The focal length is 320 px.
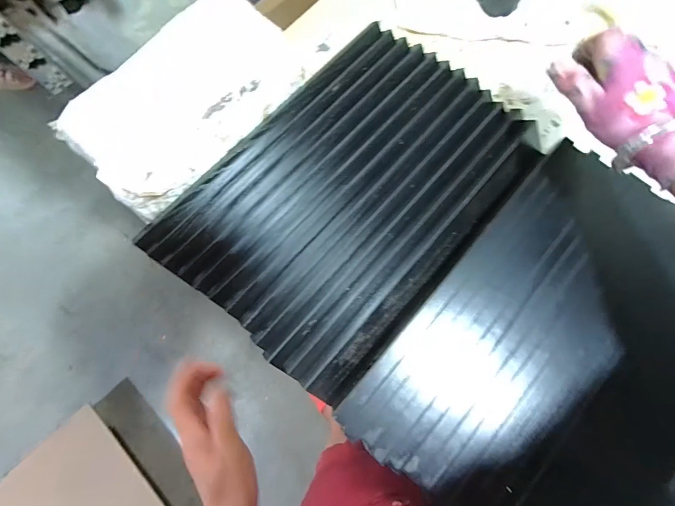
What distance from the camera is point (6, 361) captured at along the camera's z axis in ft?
4.103

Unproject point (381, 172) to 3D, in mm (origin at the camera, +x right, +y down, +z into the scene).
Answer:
(49, -91, 362)

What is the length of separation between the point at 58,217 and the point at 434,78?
168.7 centimetres

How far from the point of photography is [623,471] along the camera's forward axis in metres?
0.383

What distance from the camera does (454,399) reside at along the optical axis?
30.3 centimetres

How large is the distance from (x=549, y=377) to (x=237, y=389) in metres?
1.160

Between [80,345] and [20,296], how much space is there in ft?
1.443

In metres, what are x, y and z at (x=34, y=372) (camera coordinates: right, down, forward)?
(-1.195, 0.472, 1.268)

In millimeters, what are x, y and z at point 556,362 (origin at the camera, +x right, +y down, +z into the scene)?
(214, 107, 313)

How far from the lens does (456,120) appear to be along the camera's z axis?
374 mm

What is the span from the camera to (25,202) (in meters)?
1.414

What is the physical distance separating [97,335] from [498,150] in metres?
1.531

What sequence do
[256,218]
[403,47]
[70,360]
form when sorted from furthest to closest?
1. [70,360]
2. [403,47]
3. [256,218]

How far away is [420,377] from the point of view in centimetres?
30.8

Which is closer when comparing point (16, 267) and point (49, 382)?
point (49, 382)

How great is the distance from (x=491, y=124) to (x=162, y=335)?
1.330 metres

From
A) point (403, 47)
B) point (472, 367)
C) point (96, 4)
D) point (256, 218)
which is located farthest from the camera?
point (96, 4)

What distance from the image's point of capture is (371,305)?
12.91 inches

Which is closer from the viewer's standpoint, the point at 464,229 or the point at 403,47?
the point at 464,229

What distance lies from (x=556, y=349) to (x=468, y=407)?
0.107 meters

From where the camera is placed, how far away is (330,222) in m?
0.350

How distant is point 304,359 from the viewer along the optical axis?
0.314 metres

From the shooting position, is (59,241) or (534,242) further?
(59,241)
